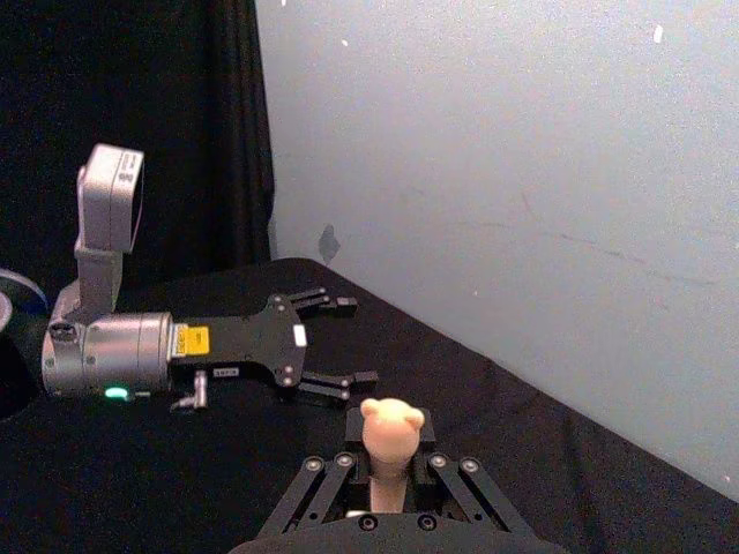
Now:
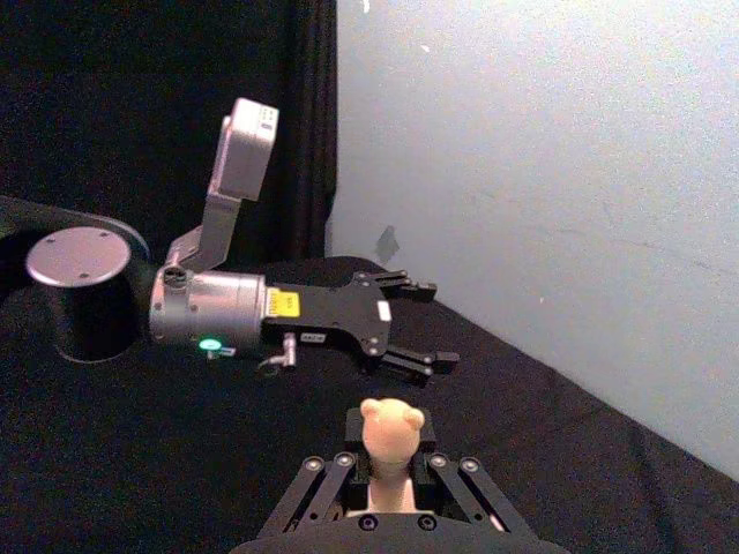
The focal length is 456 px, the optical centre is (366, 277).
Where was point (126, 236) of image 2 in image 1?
[13, 288]
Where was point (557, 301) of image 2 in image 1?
[490, 294]
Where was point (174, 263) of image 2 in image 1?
[59, 318]
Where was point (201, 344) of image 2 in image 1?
[107, 393]
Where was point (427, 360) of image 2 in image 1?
[345, 383]
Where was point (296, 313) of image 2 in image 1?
[205, 349]
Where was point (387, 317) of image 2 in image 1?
[303, 342]
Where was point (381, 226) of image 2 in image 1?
[321, 225]
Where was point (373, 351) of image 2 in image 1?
[287, 381]
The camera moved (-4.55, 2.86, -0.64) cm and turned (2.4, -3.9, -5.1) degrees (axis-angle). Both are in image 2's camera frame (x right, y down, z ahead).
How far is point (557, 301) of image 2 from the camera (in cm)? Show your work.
Match in image 1: (490, 294)
Lens distortion: small
Without the rotation = (490, 294) rotated by (-2.4, 3.9, 5.1) degrees = (521, 326)
Parallax in x = 521 − 557 = -36 px
Pixels from centre = 521 − 366 = 155 px
Depth = (focal length × move right − pixels from centre × move ahead) ÷ parallax = (456 × (-4.55) − 155 × (-0.64)) ÷ (-36) = (-2074.8 − (-99.2)) ÷ (-36) = -1975.6 ÷ (-36) = 54.9 cm
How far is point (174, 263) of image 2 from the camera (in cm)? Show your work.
Match in image 1: (59, 318)
Lens distortion: small
Without the rotation = (59, 318) rotated by (-2.4, 3.9, 5.1) degrees = (98, 310)
Parallax in x = 98 − 174 = -76 px
Pixels from centre = 98 − 366 = -268 px
Depth = (focal length × move right − pixels from centre × move ahead) ÷ parallax = (456 × (-4.55) − (-268) × (-0.64)) ÷ (-76) = (-2074.8 − 171.52) ÷ (-76) = -2246.32 ÷ (-76) = 29.6 cm
